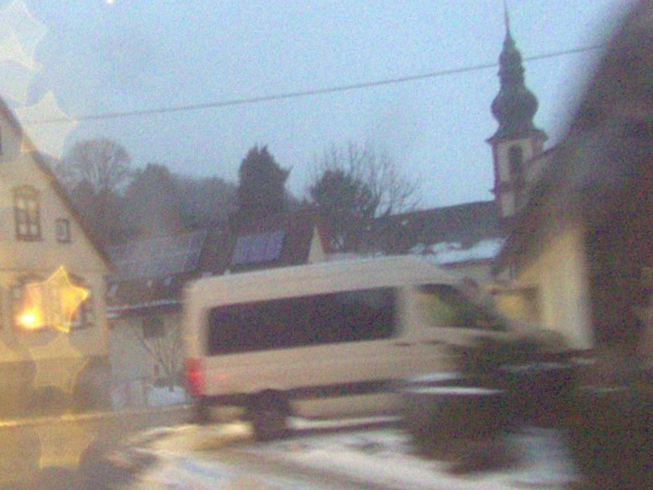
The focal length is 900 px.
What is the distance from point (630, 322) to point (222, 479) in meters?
5.30

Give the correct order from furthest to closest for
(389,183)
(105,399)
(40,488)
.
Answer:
(389,183) → (105,399) → (40,488)

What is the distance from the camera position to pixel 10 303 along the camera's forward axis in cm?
2565

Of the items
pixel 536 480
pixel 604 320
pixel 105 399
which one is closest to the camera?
pixel 536 480

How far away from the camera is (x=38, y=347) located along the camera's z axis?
86.7ft

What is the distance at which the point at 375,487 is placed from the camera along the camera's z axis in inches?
379

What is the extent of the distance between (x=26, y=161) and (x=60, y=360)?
6192 mm

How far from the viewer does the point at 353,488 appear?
949 centimetres

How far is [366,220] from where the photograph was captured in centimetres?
6293

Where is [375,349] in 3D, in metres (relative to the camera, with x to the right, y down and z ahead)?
(0.70, 1.52, 13.88)

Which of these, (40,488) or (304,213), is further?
(304,213)

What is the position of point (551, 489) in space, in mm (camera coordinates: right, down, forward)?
(1946, 2132, 8557)

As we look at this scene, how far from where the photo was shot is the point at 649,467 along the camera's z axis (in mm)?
7765

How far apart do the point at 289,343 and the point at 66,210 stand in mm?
16574

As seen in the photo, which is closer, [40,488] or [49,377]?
[40,488]

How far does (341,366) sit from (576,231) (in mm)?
6501

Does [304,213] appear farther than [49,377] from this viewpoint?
Yes

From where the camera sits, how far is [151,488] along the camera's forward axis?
32.0 ft

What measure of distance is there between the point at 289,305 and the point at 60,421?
15220 mm

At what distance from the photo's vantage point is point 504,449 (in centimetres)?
942

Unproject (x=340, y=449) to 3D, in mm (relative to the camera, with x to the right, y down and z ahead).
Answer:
(190, 2781, 12791)

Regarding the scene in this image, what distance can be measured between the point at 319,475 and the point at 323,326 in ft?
12.6

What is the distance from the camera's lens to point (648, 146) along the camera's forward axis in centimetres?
1021
